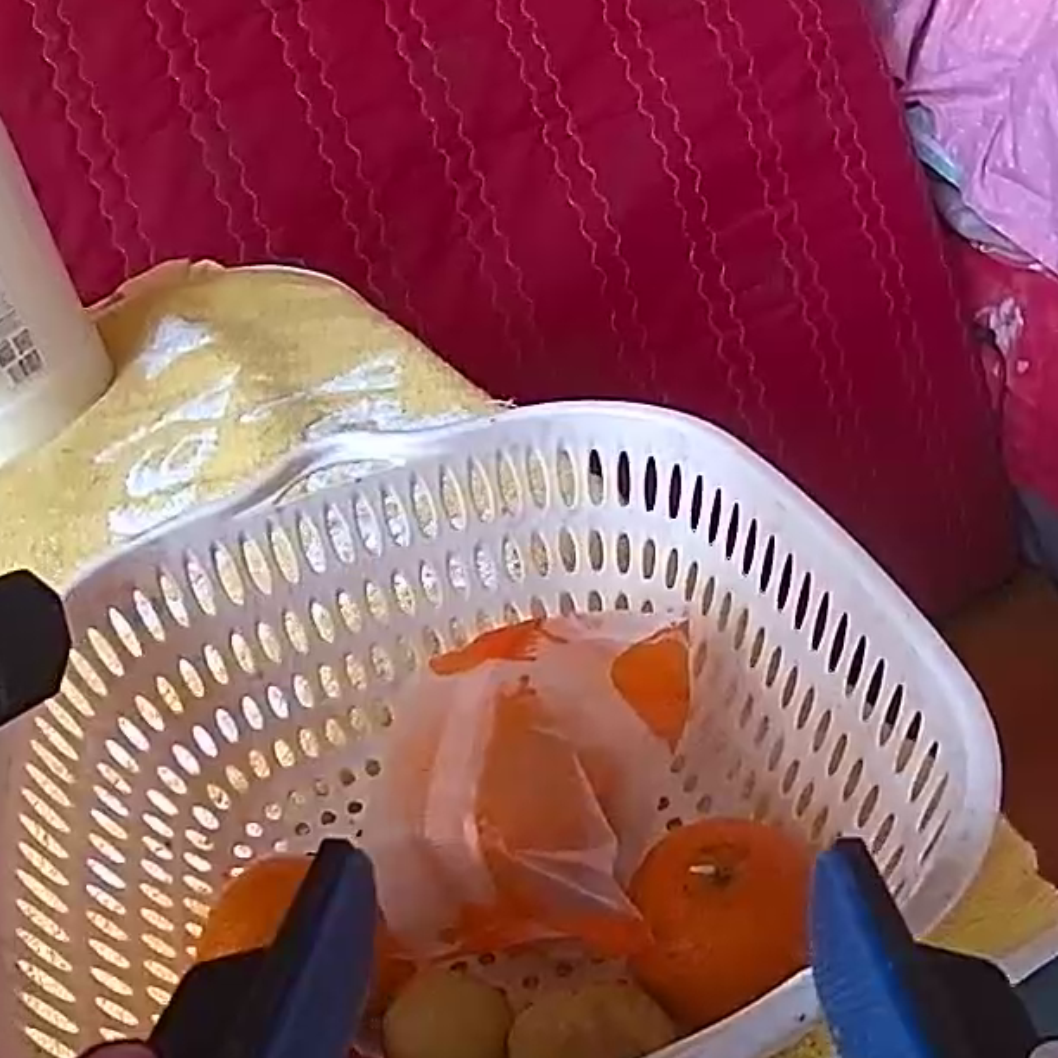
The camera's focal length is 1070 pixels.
1. How wide is the plastic bag at (531, 744) where the fingers would close on it? (Unit: m)
0.055
2. What's the camera depth reading for the white basket at (215, 720)? (Unit: m)
0.240
